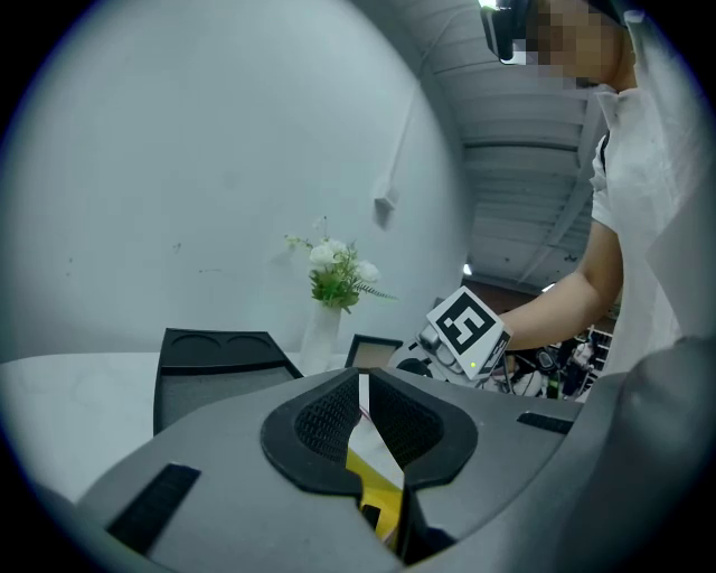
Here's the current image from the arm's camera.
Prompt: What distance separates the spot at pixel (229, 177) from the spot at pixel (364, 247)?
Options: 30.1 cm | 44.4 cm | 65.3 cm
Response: 44.4 cm

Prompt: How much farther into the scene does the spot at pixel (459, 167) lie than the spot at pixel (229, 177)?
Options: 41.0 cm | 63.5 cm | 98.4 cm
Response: 98.4 cm

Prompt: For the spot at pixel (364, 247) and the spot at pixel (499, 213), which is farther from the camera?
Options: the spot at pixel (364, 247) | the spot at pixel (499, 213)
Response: the spot at pixel (499, 213)

